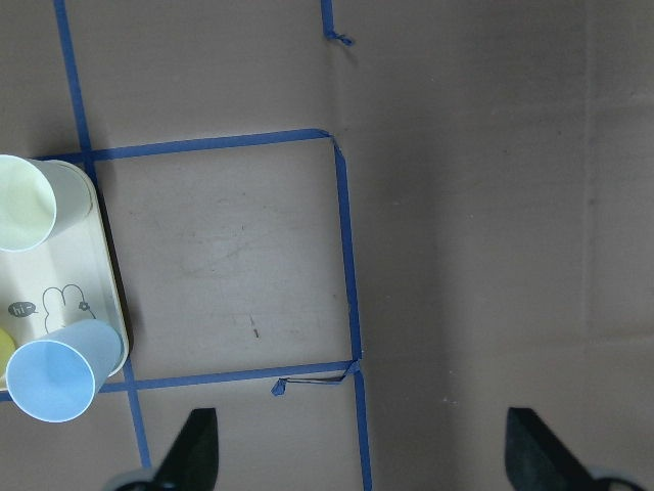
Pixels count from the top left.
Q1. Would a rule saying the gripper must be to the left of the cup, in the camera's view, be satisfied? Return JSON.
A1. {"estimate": "no"}

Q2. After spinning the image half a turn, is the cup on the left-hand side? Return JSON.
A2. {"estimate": "no"}

